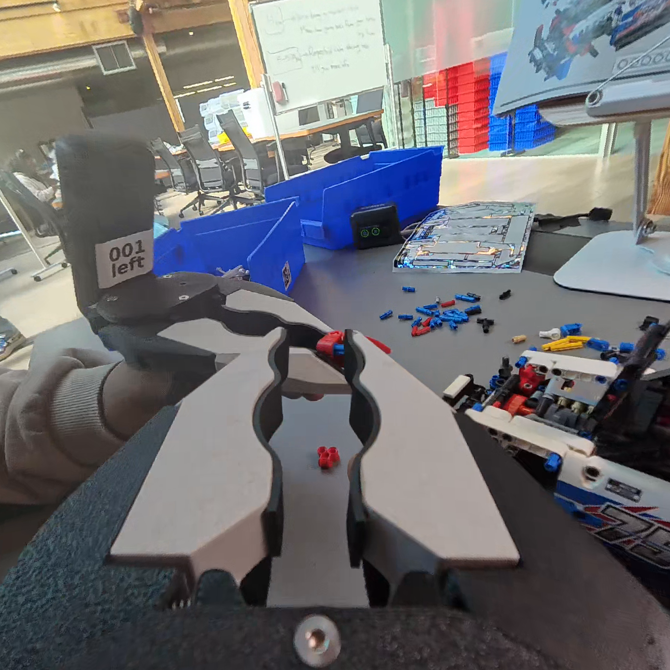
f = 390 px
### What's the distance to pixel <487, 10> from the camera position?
430 centimetres

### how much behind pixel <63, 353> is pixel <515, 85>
16 centimetres

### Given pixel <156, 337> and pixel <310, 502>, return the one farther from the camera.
pixel <310, 502>

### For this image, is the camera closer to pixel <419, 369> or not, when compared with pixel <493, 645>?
no

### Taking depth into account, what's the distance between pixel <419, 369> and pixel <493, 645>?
31 centimetres

